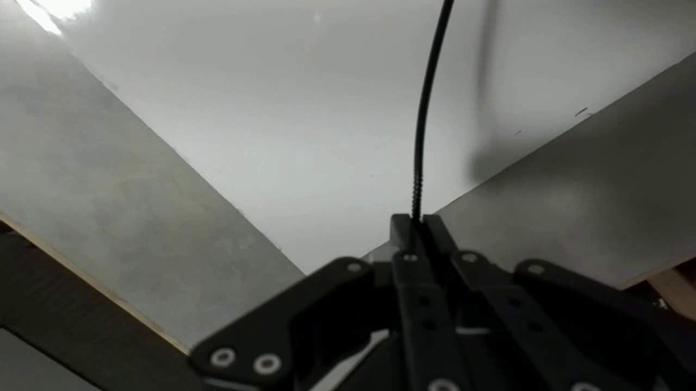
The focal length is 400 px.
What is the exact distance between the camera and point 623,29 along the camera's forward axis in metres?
0.209

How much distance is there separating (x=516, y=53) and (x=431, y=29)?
48mm

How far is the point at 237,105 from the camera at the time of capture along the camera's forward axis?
225 mm

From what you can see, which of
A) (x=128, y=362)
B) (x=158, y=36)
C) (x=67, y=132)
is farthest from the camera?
(x=128, y=362)

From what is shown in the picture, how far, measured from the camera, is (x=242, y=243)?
272mm

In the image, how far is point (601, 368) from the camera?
75 millimetres

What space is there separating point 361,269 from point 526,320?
0.046 metres

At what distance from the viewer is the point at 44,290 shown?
1128 mm

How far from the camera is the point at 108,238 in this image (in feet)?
0.875

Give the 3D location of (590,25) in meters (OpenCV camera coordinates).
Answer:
(0.125, -0.089, 0.207)

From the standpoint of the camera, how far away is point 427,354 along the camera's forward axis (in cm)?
7.7

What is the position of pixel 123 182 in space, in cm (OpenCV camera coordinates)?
(-13.9, -0.9, 24.7)

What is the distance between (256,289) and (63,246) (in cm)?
13.1

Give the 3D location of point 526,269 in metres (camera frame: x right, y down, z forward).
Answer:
(0.053, 0.022, 0.120)

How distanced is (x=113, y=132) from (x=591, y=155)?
28.6 cm

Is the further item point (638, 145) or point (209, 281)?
point (209, 281)

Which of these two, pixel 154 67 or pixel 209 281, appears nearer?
pixel 154 67

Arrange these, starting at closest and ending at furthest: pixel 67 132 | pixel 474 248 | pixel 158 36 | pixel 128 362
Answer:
pixel 158 36 → pixel 67 132 → pixel 474 248 → pixel 128 362

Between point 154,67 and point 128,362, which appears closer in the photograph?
point 154,67

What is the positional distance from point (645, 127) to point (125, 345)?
1.425 metres

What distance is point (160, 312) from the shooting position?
0.300m

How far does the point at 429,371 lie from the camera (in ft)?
0.239

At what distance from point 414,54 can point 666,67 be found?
140 millimetres
